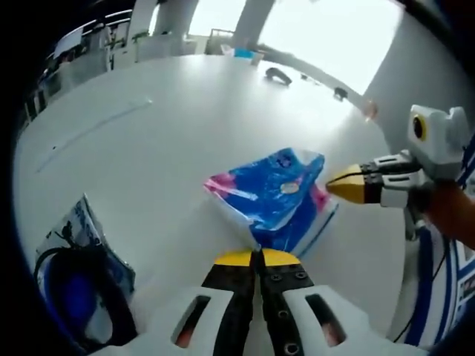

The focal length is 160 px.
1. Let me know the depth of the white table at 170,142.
18.9 centimeters.
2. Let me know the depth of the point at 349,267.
14.7 centimeters.
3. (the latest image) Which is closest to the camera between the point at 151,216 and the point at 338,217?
The point at 151,216.
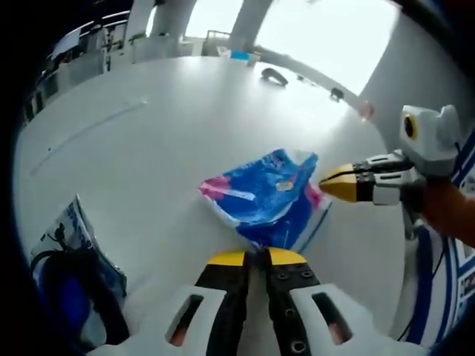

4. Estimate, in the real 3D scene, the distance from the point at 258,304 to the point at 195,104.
31.7 centimeters.
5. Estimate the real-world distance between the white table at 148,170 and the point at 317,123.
41.6 centimeters.
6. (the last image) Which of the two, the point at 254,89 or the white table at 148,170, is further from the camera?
The point at 254,89.
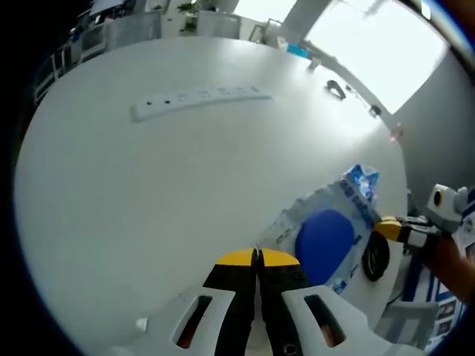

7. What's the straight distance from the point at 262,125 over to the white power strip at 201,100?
12.2 centimeters.
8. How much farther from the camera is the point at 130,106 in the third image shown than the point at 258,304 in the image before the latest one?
8.8 centimeters.
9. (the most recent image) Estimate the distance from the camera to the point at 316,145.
30.4 centimeters.
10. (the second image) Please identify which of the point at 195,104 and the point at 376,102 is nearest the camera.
The point at 195,104.
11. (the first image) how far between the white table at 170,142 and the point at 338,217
25.2 centimeters.
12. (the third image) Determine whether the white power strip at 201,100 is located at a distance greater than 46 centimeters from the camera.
No.
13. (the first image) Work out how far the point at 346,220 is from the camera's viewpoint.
19.4 centimeters.
